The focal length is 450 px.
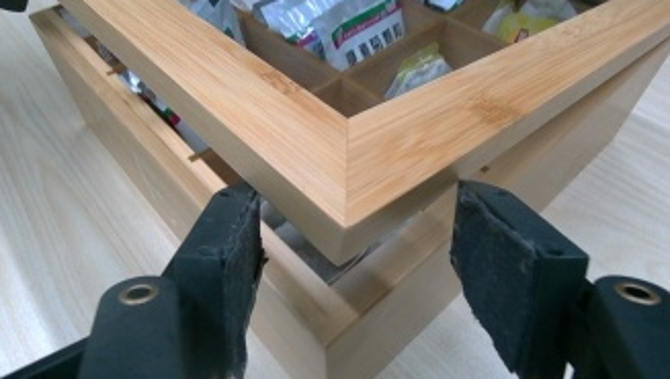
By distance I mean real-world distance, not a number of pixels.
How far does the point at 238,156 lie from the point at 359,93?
0.10 meters

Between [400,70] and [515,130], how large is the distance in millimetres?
107

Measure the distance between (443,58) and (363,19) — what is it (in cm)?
4.4

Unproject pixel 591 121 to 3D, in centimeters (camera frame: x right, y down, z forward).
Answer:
(10.6, -2.8, 18.8)

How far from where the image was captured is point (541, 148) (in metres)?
0.17

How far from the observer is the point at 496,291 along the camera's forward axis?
7.9 cm

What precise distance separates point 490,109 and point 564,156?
0.10 metres

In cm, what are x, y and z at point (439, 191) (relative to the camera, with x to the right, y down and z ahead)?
(2.2, 0.0, 9.6)

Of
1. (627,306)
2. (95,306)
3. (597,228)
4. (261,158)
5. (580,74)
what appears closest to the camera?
(627,306)

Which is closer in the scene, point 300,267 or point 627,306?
point 627,306

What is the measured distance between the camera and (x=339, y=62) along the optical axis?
19.5 centimetres

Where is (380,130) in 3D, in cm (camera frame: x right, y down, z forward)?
(1.0, -1.3, 9.6)

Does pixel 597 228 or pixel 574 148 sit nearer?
pixel 574 148

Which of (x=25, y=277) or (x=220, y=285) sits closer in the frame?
(x=220, y=285)

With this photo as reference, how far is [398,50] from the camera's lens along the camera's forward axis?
0.20 meters

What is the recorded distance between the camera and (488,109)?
0.355ft

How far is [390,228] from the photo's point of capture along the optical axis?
0.09 metres

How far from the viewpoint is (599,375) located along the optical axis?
2.52 inches

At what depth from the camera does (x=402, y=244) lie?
11.6cm

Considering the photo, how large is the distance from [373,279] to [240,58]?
6.8 cm

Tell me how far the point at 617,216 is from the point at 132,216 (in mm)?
250

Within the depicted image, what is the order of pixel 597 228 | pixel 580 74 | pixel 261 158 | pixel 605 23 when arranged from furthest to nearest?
pixel 597 228, pixel 605 23, pixel 580 74, pixel 261 158

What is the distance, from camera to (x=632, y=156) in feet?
0.85
